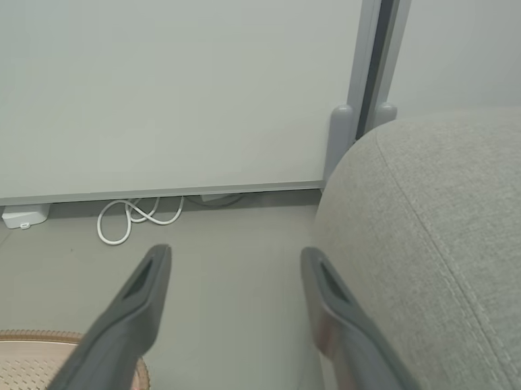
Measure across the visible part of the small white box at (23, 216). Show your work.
Real size: about 9.7 cm
Edges: (3, 218), (47, 215)
Size in the image = sqrt((47 - 3)^2 + (218 - 215)^2) = 44 px
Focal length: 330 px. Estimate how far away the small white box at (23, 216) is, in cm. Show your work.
Depth = focal length * real size / size in the image = 330 * 9.7 / 44 = 72.7 cm
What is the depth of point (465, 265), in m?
0.182
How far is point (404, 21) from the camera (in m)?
0.507
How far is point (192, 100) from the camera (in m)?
0.590
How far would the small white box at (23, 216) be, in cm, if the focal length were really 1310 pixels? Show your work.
Depth = focal length * real size / size in the image = 1310 * 9.7 / 44 = 288.8 cm
